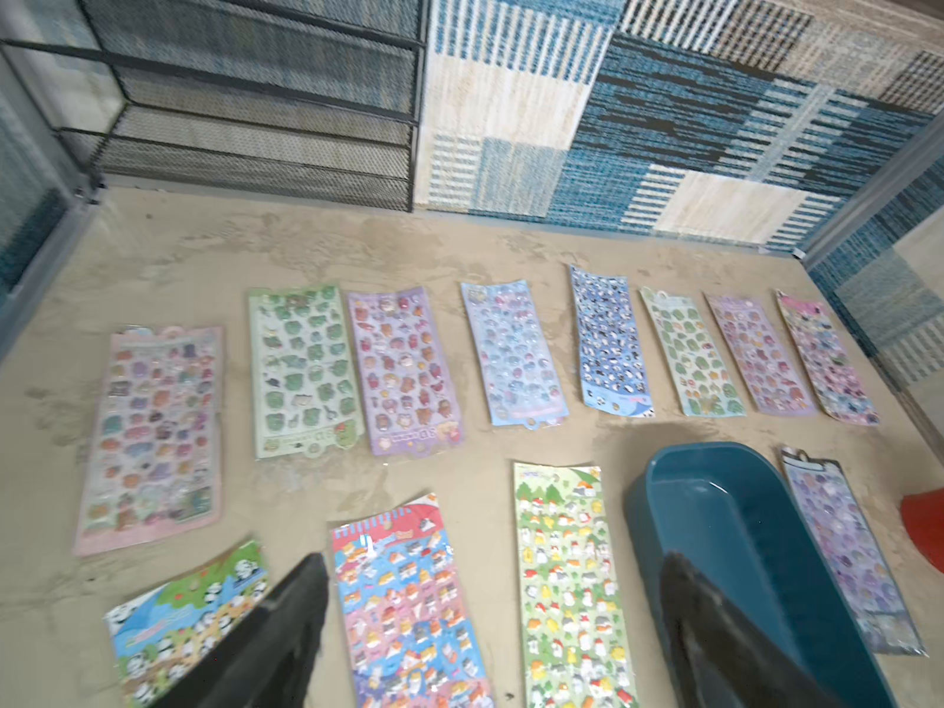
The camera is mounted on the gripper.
My fingers reach the panda sheet near (166, 628) once I move 23.8 cm left, 21.5 cm down and 10.7 cm forward.
The separation between the fingertips and the pink fruit sheet near (414, 419) measures 33.3 cm.
